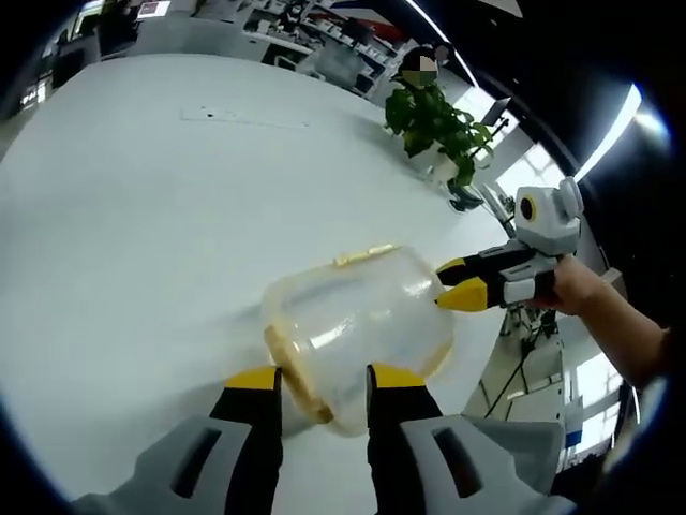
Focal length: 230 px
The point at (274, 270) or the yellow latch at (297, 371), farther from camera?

My answer is the point at (274, 270).

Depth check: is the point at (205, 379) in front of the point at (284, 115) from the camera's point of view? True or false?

True.

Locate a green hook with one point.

No green hook in view, so I can't say.

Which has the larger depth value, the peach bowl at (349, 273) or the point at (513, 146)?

I don't see a peach bowl.

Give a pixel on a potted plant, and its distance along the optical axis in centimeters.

(434, 122), 47.0 centimetres

